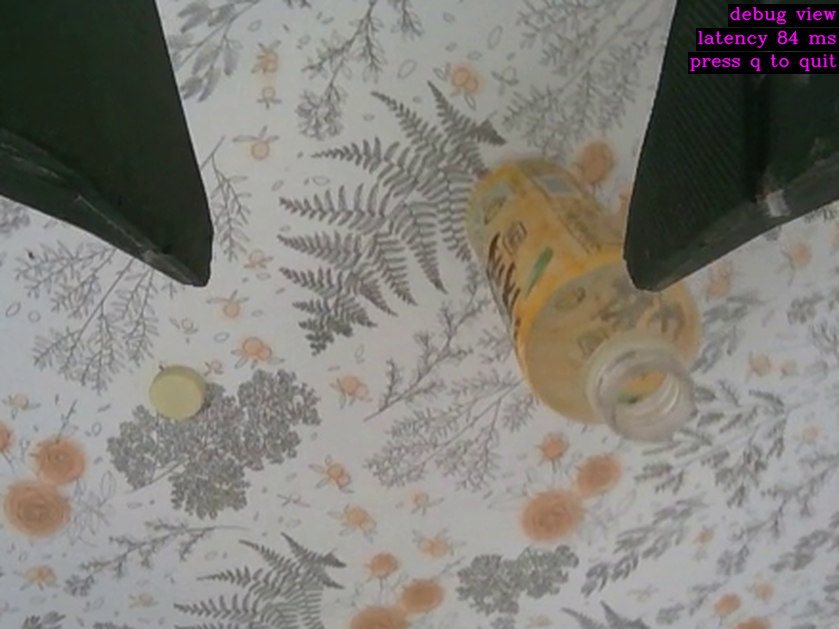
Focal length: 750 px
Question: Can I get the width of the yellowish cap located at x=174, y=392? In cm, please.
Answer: ~3.3 cm

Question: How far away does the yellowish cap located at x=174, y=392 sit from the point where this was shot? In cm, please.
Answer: ~42.2 cm

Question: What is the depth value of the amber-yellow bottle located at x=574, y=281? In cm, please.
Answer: ~23.8 cm

